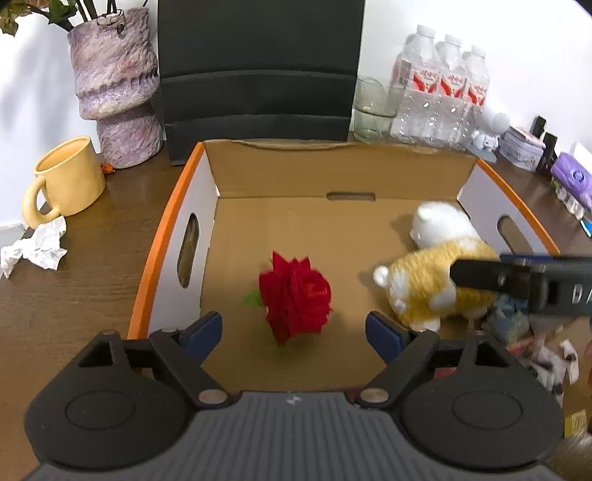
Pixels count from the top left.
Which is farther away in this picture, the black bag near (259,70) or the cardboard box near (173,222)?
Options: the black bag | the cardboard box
the black bag
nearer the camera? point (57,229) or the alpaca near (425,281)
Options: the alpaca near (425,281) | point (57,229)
the alpaca near (425,281)
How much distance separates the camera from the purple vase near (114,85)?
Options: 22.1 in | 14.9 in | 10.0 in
10.0 in
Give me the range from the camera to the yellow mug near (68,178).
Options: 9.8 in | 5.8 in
9.8 in
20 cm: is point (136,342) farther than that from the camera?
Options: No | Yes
No
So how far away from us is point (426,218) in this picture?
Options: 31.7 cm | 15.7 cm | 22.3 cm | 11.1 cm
22.3 cm
